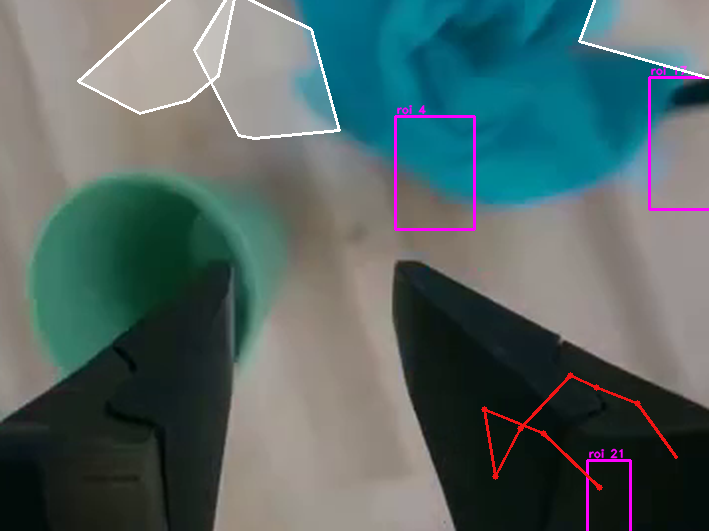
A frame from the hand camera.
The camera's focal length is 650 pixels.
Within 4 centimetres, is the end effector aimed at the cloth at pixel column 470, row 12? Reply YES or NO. NO
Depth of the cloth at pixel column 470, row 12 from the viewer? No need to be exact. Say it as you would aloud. Twenty-seven centimetres
